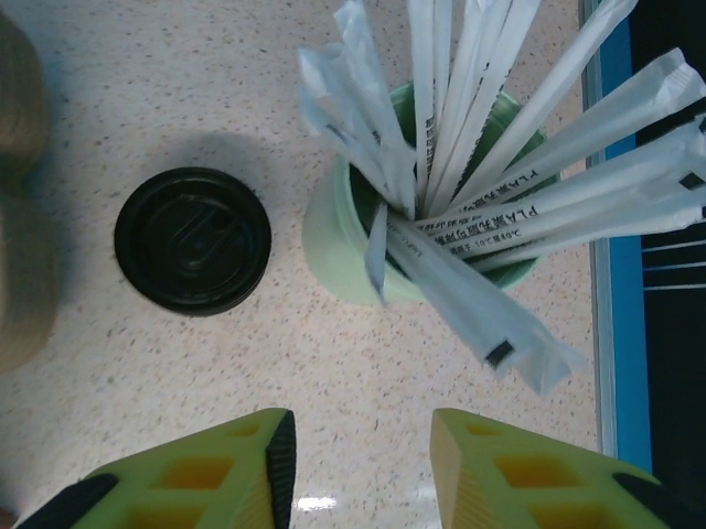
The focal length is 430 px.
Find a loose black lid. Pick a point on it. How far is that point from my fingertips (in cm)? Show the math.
Where the fingertips would meet: at (361, 429), depth: about 9.3 cm
Loose black lid: at (193, 240), depth: about 27.3 cm
Forward = object depth - fingertip depth = 27.3 - 9.3 = 18.0 cm
Right of the fingertips: about -10.3 cm
Down from the fingertips: about -5.2 cm
Total distance = sqrt(forward^2 + right^2 + down^2) = sqrt(18.0^2 + (-10.3)^2 + (-5.2)^2) = 21.4 cm
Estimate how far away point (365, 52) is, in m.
0.13
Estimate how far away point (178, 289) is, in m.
0.26
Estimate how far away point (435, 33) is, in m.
0.17
